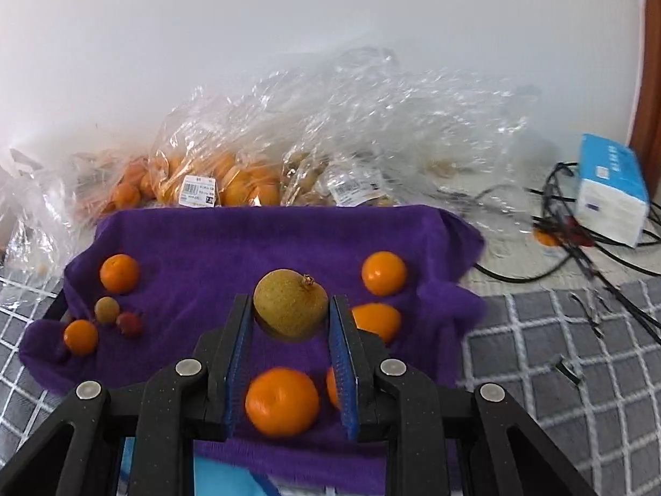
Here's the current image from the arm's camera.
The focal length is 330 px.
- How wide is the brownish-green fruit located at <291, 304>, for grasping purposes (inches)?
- approximately 1.0 in
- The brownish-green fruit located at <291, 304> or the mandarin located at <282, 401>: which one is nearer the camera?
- the brownish-green fruit
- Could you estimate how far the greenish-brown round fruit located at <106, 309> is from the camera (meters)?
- approximately 0.252 m
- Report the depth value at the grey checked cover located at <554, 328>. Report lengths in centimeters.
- approximately 17.8 cm
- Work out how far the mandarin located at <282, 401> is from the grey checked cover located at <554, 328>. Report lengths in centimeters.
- approximately 20.0 cm
